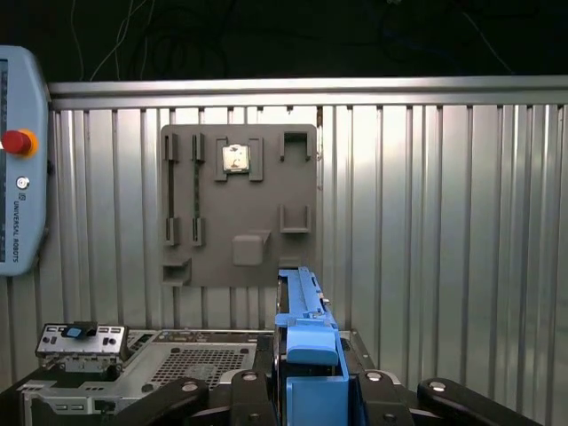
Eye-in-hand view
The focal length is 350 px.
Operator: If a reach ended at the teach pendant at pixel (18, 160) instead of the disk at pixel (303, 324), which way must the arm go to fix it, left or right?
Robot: right
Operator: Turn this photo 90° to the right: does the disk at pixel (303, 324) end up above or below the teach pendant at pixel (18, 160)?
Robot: below
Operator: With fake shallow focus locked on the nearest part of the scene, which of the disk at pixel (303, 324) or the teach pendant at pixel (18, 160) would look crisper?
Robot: the disk
